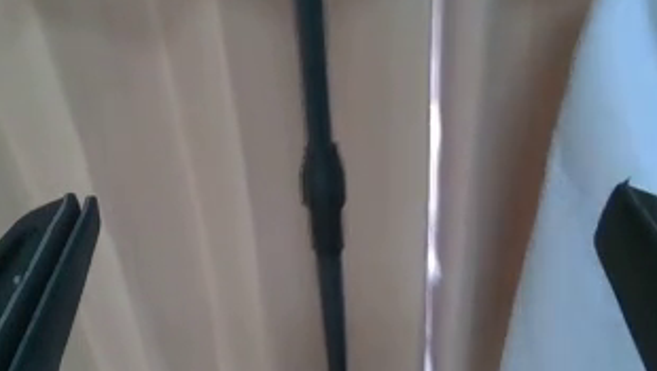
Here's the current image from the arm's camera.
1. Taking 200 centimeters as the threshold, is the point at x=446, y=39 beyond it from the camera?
no
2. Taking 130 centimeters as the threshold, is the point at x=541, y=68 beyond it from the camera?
no
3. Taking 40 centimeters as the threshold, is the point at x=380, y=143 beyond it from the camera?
yes
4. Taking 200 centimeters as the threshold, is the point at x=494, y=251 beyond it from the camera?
no
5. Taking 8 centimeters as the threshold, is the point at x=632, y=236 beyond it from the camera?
yes
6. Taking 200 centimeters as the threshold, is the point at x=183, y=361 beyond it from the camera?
no
